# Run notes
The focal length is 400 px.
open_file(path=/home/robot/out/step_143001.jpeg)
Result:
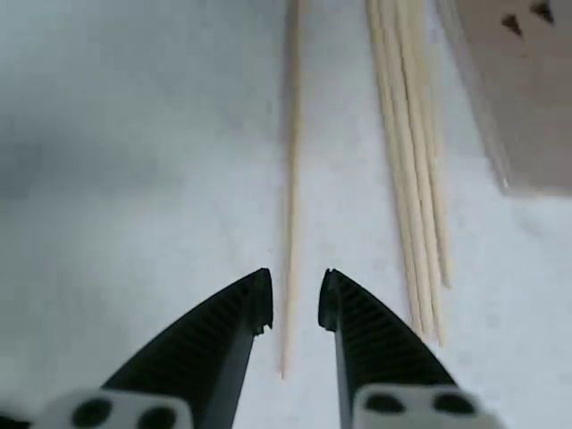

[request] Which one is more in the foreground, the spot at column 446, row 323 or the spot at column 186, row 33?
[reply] The spot at column 186, row 33.
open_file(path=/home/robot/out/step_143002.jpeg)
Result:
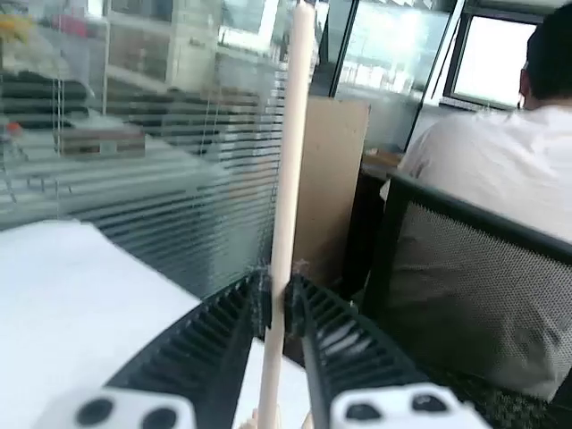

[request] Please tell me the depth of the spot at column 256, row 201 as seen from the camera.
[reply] 1172 millimeters.
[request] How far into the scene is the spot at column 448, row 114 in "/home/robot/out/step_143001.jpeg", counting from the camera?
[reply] 205 millimeters.
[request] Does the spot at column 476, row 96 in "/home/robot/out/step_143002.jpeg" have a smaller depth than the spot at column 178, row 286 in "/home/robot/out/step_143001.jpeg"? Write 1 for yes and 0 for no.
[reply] 0
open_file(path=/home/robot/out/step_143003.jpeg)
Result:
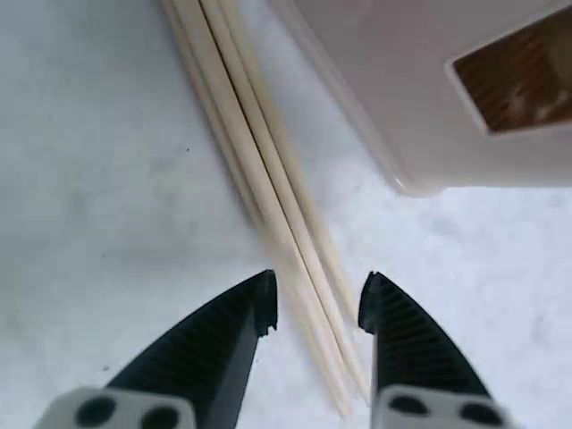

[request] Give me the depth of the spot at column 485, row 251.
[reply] 190 millimeters.
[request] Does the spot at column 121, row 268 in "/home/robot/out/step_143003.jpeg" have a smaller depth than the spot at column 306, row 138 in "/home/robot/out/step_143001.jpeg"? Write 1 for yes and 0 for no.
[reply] 1
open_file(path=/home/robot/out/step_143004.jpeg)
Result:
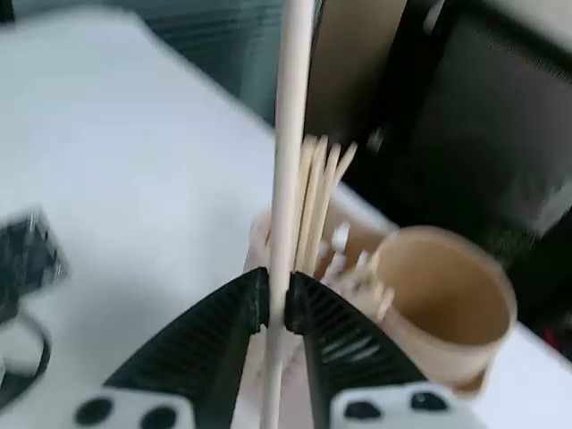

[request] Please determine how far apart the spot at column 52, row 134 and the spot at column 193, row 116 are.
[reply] 162 millimeters.
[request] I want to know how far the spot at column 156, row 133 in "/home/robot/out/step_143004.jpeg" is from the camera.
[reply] 483 millimeters.
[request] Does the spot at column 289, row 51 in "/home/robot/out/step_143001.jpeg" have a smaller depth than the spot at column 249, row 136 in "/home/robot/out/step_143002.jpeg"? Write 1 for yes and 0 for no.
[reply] 1
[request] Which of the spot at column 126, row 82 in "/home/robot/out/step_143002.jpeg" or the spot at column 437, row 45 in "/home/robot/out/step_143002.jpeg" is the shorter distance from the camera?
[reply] The spot at column 126, row 82 in "/home/robot/out/step_143002.jpeg".
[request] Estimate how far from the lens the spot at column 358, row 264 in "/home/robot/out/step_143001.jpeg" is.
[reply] 209 millimeters.
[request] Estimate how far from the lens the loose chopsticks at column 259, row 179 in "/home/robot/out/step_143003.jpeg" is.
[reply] 150 millimeters.
